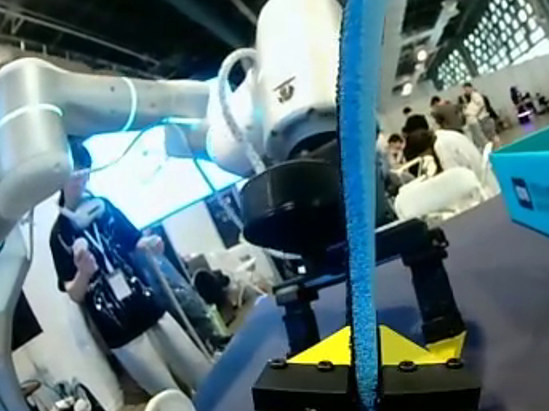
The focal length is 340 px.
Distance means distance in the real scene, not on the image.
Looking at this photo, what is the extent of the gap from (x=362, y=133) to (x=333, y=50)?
22.3 centimetres

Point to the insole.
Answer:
[370,83]

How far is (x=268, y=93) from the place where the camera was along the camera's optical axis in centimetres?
26.6

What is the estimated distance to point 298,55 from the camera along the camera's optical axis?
25.8cm

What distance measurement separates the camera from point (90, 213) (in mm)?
1584

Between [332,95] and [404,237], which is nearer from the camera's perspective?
[404,237]

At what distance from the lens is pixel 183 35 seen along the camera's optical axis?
5.571 metres

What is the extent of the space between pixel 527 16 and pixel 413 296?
790.6 cm

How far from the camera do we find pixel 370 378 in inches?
3.18

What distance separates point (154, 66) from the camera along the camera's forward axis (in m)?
5.896

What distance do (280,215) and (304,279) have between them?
0.296ft

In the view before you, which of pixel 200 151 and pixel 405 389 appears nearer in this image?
pixel 405 389

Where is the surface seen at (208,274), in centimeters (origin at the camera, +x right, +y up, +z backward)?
(-75.4, -74.8, -367.1)

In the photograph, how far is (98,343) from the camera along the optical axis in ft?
8.781

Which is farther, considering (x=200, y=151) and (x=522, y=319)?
(x=200, y=151)

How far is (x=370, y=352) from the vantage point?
0.080 m

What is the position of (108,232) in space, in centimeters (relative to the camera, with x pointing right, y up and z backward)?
(-91.9, -14.1, -167.4)

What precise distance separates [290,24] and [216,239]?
453.5cm
